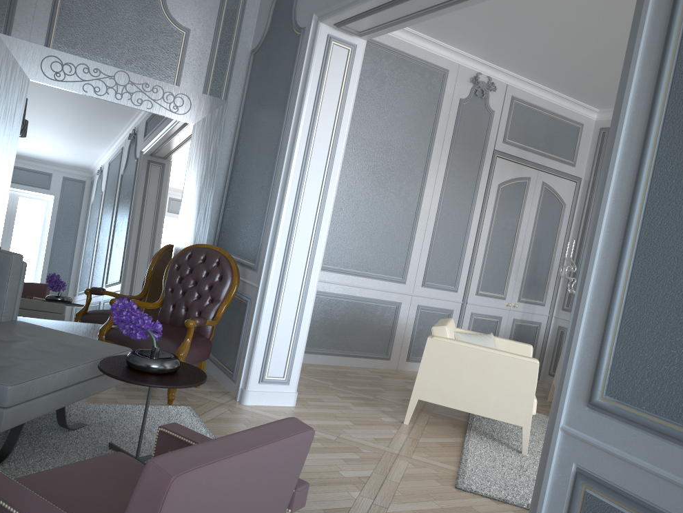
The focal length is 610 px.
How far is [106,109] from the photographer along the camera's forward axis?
378cm

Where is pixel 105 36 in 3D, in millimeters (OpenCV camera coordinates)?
(-1469, -1368, 3772)

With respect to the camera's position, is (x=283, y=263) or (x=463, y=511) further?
(x=283, y=263)

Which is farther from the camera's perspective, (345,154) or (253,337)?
(345,154)

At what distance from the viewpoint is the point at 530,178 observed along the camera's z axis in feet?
18.9

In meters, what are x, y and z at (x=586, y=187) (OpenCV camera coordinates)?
(2.43, -0.69, 6.08)

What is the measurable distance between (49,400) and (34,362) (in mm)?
169

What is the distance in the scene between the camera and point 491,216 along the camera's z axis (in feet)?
18.3

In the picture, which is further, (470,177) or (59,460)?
(470,177)

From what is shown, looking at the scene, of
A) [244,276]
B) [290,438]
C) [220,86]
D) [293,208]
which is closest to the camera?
[290,438]

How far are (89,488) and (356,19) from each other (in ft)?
8.52

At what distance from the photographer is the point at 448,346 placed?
3.69 m

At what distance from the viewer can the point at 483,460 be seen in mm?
3293

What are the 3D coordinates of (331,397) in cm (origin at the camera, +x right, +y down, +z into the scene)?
(-6, 92, 398)

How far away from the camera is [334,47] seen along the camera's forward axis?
11.3 ft

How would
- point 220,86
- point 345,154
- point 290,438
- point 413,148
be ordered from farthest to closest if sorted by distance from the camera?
point 413,148, point 345,154, point 220,86, point 290,438

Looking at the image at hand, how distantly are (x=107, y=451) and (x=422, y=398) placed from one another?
6.22 ft

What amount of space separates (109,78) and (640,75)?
10.4ft

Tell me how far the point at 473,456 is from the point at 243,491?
2398 mm

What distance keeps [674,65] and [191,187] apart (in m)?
3.11

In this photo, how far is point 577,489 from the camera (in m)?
1.58

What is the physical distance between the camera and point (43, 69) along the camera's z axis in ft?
11.7

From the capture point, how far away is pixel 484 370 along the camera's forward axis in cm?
363
